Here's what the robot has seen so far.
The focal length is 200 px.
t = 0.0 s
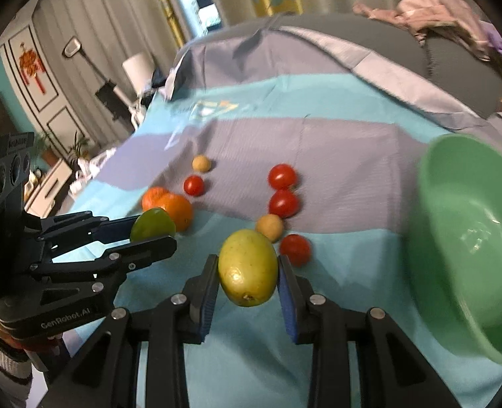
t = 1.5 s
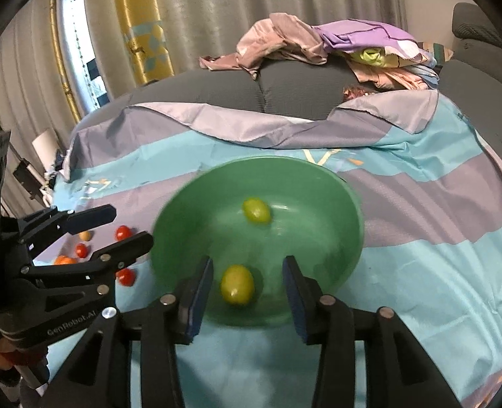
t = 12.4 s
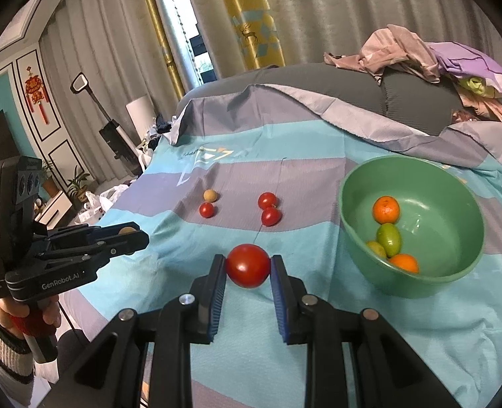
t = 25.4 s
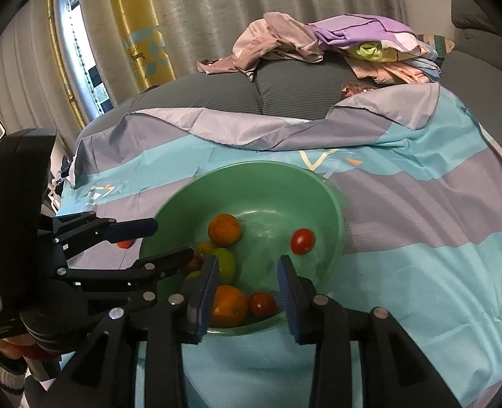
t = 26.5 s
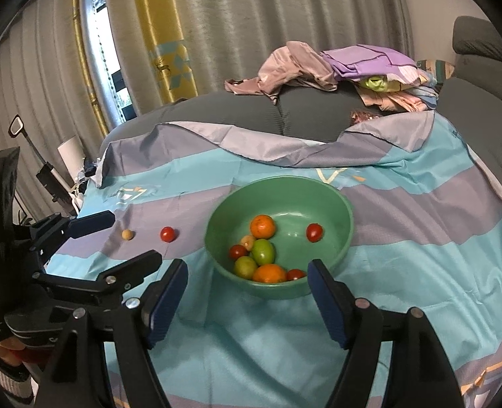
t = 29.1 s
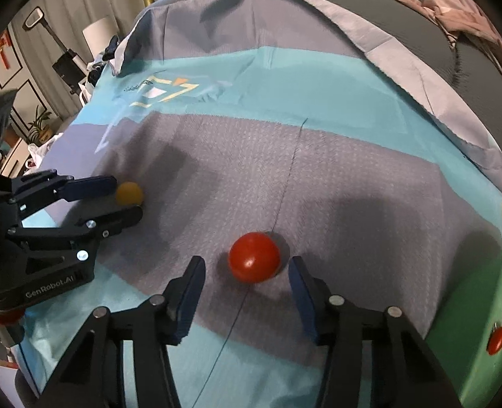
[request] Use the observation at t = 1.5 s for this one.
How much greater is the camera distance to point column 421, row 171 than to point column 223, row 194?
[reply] 4.8 centimetres.
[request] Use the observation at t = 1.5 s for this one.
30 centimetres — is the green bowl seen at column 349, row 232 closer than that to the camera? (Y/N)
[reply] Y.
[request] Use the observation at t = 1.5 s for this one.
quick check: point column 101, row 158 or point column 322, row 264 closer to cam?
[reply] Point column 322, row 264.
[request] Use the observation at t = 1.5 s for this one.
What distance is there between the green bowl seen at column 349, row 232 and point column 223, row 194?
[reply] 16.4 centimetres.
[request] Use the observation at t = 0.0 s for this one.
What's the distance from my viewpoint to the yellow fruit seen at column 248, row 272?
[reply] 9.4 centimetres.
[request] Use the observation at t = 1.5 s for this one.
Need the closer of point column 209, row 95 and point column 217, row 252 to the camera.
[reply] Point column 217, row 252.
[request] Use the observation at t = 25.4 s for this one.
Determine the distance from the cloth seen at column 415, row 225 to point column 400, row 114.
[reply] 27.9 centimetres.
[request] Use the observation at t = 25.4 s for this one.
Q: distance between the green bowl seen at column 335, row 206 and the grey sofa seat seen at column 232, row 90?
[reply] 46.3 centimetres.
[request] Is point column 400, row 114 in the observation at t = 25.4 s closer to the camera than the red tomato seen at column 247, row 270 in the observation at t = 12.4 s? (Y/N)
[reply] N.
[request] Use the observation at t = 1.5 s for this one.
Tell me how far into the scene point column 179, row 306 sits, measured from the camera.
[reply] 7.2 centimetres.
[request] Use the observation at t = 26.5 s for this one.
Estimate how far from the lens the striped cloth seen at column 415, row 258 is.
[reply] 24.3 centimetres.
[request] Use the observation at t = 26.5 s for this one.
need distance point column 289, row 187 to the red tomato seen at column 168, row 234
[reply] 24.4 centimetres.
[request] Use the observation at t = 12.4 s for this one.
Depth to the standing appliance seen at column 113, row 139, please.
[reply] 116.2 centimetres.
